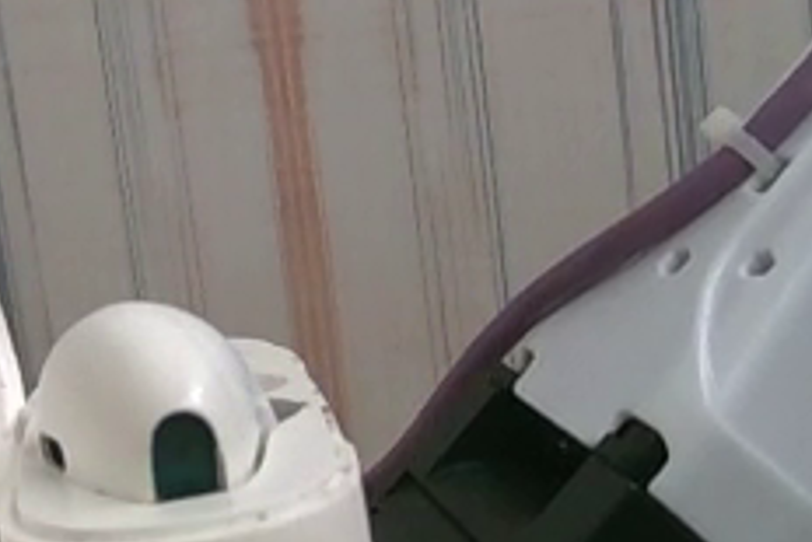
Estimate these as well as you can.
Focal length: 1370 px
Question: Where would the white earbud @ 152,414 land, bottom or top, once the image is given a quarter-turn counterclockwise?
Answer: Bottom

Question: To centre the white earbud @ 152,414 in a zoomed-in view, which direction should the view window pan, right or left?
Answer: Left

